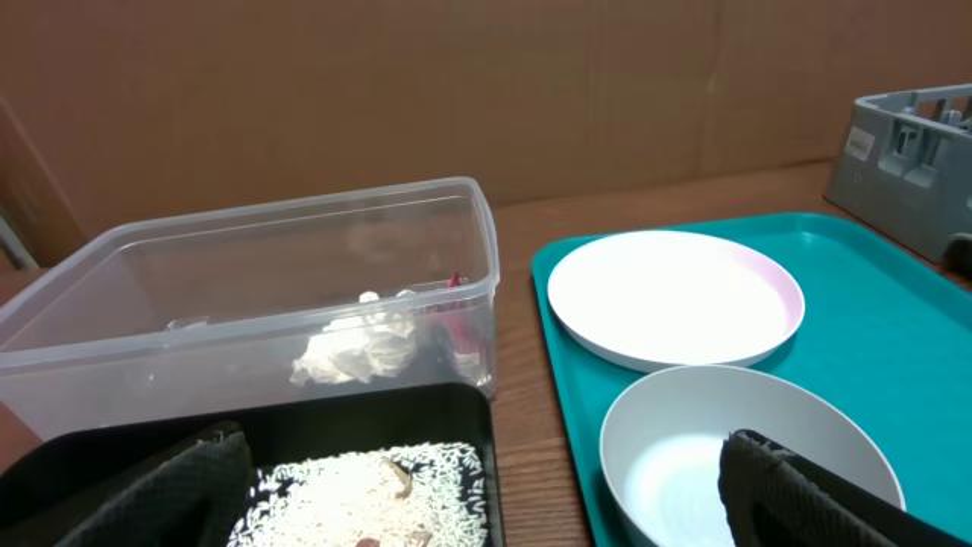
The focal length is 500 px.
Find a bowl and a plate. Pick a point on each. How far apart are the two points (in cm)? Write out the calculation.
Bowl: at (685, 441), depth ≈ 27.2 cm
Plate: at (667, 297), depth ≈ 39.9 cm
Offset in the image plane ≈ 8.3 cm
Depth offset = 39.9 - 27.2 = 12.7 cm
Distance = √(offset in the image plane² + depth offset²) = √(8.3² + 12.7²) = 15.2 cm
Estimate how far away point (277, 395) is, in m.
0.296
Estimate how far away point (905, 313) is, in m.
0.355
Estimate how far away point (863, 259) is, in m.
0.420
